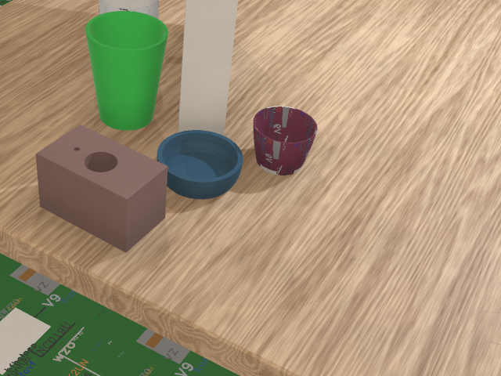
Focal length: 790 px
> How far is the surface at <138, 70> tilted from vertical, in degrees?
roughly 7 degrees
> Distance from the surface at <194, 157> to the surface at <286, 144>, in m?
roughly 0.086 meters
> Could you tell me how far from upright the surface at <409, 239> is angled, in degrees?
roughly 90 degrees
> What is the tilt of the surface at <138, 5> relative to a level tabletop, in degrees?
roughly 90 degrees
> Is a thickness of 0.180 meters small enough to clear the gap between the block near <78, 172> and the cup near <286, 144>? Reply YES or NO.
NO
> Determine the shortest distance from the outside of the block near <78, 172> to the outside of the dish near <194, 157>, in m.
roughly 0.026 meters
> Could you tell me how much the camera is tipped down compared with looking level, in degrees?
roughly 39 degrees
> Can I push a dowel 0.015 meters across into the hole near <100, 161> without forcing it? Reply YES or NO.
YES
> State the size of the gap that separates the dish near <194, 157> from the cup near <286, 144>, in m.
roughly 0.016 meters
